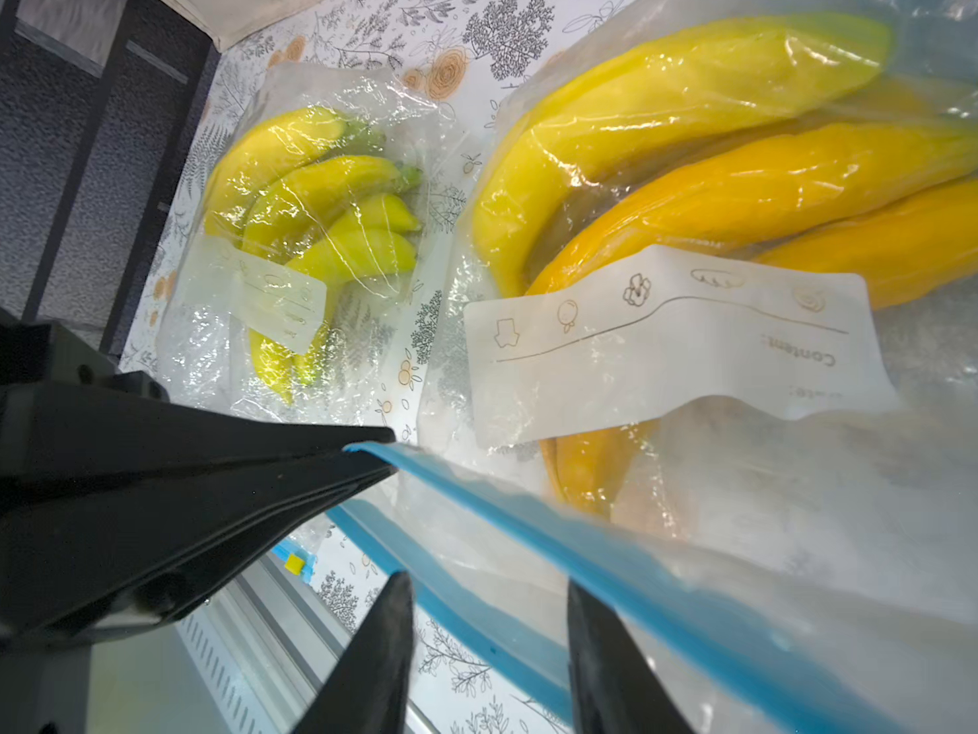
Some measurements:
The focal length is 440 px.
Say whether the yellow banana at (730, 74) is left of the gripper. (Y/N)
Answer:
N
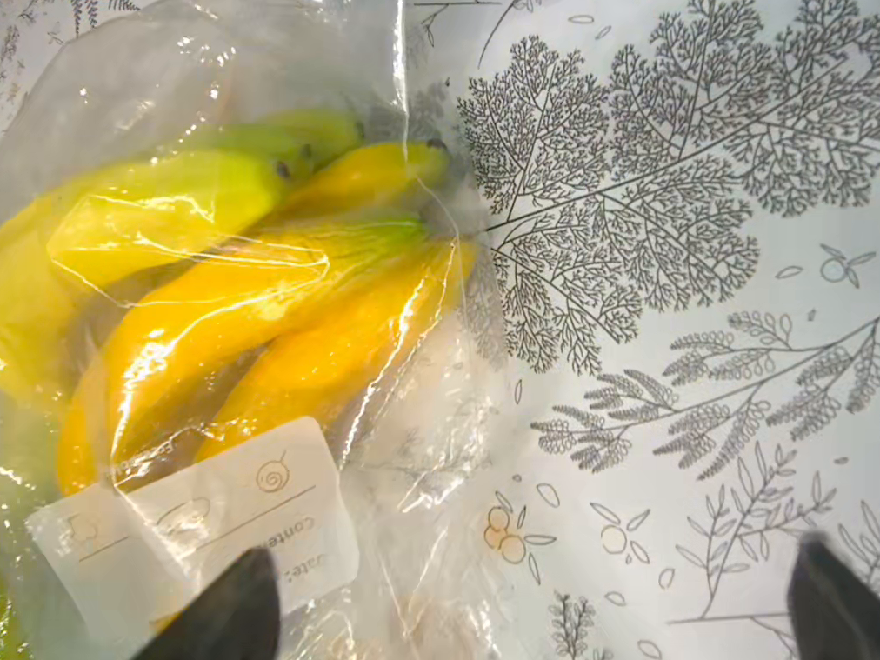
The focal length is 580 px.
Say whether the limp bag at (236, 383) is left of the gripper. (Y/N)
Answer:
Y
